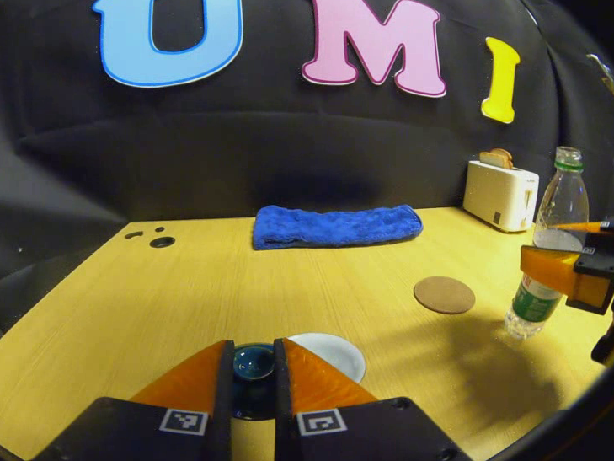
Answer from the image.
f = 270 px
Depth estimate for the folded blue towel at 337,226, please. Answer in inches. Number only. 21.6
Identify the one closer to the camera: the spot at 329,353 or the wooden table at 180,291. spot at 329,353
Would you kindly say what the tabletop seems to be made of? The tabletop seems to be made of light, yellowish wood.
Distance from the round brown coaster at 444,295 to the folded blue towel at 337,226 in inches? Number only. 10.8
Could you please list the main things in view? In view are a table, a blue towel, a toaster with bread, a clear bottle with a green label, a round brown coaster, a white dish, a small dark cup, colourful letters on a dark backdrop, and grippers with orange fingers.
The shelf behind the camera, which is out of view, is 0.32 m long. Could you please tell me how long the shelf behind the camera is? 0.32 m
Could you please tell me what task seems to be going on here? Gripping a small dark cup
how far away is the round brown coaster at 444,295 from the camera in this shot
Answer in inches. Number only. 13.3
